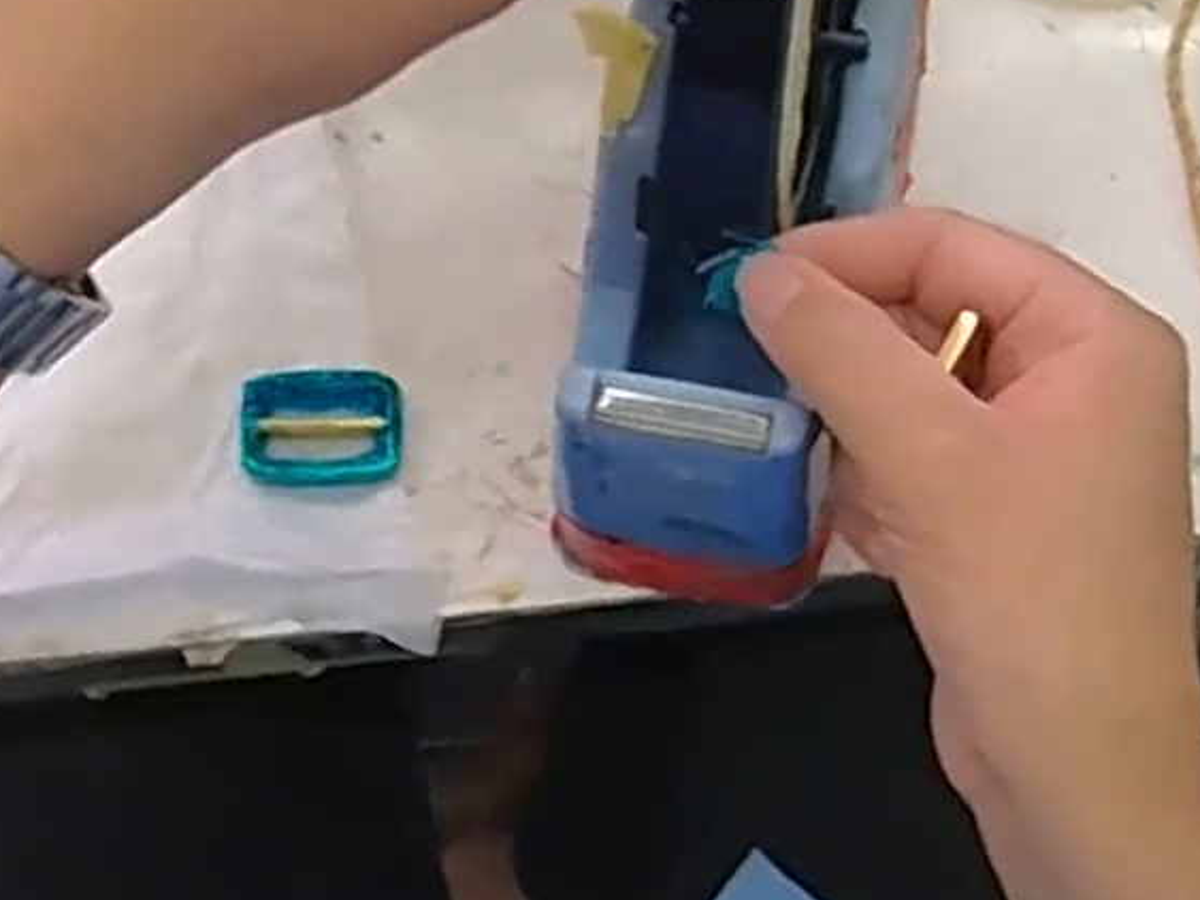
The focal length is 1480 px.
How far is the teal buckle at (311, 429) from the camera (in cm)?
41.2
